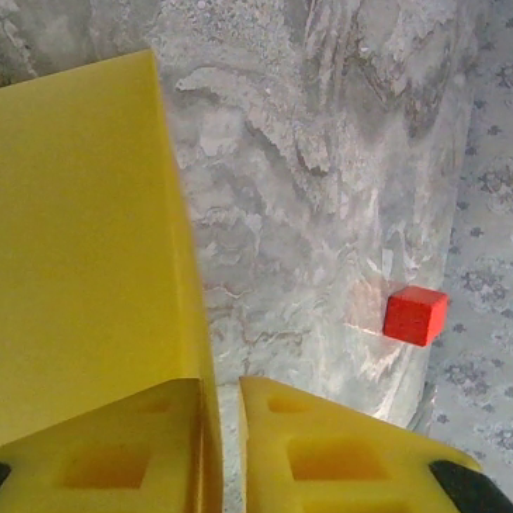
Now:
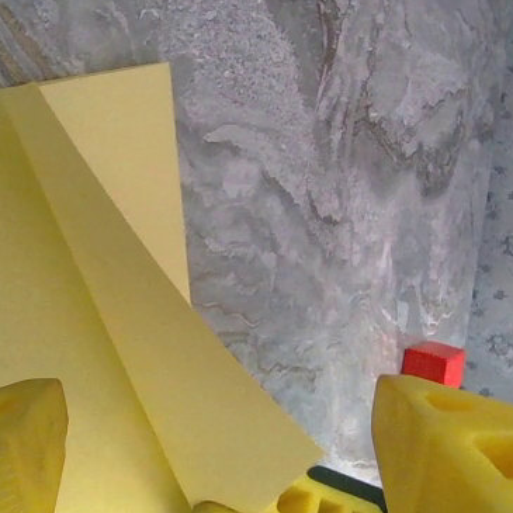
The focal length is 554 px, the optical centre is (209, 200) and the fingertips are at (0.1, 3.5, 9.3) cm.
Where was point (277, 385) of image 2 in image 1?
[263, 355]
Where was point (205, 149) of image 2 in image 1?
[179, 99]
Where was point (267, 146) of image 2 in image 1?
[250, 92]
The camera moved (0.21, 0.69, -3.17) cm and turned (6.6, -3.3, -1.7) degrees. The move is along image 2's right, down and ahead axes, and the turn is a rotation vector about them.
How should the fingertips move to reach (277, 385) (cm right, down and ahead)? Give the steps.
Same point in image 1: (263, 355)
Lens distortion: small
With the camera's turn undone = (263, 355) rotated by (-6.6, 3.3, 1.7) degrees = (292, 430)
Shift in y = 430 - 385 = 45 px
Pixels from centre = 430 - 200 = 230 px
Depth = (focal length × move down - pixels from centre × move ahead) / shift = (554 × 0.69 - 230 × (-3.17)) / 45 = (382.26 - (-729.1)) / 45 = 1111.36 / 45 = 24.7 cm
Right of the camera = (x - centre x) × depth / focal length = (277 - 209) × 24.7 / 554 = 3.0 cm
Down from the camera = (y - centre y) × depth / focal length = (385 - 200) × 24.7 / 554 = 8.2 cm
From the fingertips = (right, down, depth) - fingertips = (3.0, 8.2, 24.7) - (0.1, 3.5, 9.3) = (2.9, 4.7, 15.4) cm
Between the fingers? no
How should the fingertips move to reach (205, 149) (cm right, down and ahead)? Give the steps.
Same point in image 1: (179, 99)
Lens distortion: small
With the camera's turn undone = (179, 99) rotated by (-6.6, 3.3, 1.7) degrees = (213, 164)
Shift in y = 164 - 149 = 15 px
Pixels from centre = 164 - 200 = -36 px
Depth = (focal length × move down - pixels from centre × move ahead) / shift = (554 × 0.69 - (-36) × (-3.17)) / 15 = (382.26 - 114.12) / 15 = 268.14 / 15 = 17.9 cm
Right of the camera = (x - centre x) × depth / focal length = (205 - 209) × 17.9 / 554 = -0.1 cm
Down from the camera = (y - centre y) × depth / focal length = (149 - 200) × 17.9 / 554 = -1.6 cm
From the fingertips = (right, down, depth) - fingertips = (-0.1, -1.6, 17.9) - (0.1, 3.5, 9.3) = (-0.2, -5.1, 8.6) cm
Between the fingers? no
